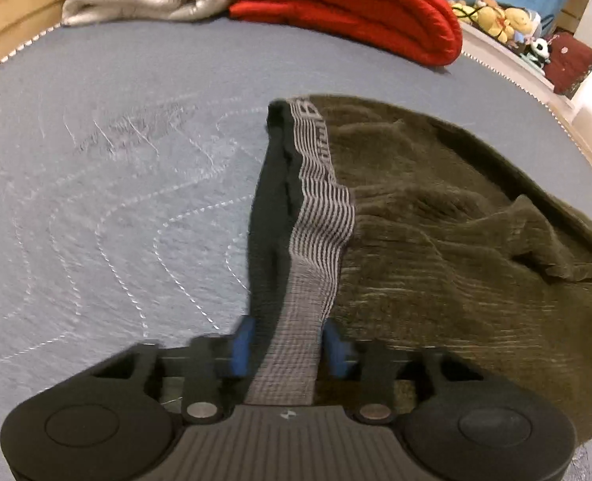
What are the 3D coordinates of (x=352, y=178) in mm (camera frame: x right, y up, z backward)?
(50, 54, -251)

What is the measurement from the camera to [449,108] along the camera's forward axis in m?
0.466

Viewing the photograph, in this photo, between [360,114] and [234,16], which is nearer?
[360,114]

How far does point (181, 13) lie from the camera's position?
502 mm

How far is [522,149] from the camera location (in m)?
0.468

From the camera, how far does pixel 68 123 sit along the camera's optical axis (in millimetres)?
256

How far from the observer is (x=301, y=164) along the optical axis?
0.211m

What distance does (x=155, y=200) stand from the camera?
21.6 centimetres

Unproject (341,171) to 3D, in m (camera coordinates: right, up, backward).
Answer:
(0.041, 0.062, -0.255)

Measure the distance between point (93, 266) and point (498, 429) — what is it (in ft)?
0.752

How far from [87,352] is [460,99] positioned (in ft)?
2.403

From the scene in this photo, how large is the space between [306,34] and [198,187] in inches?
21.74

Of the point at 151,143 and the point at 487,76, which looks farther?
the point at 487,76

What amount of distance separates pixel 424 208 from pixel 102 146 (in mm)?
318

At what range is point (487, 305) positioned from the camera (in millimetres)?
208

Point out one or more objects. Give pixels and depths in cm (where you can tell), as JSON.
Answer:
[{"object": "grey quilted mattress", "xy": [121, 210], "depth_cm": 20.3}, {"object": "grey striped waistband", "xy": [318, 235]}, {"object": "olive corduroy pants", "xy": [456, 242], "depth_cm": 23.5}, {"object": "red blanket", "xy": [377, 17], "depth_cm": 52.8}]

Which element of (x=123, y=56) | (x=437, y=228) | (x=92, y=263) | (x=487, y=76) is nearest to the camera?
(x=92, y=263)

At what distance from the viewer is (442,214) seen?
0.247 metres
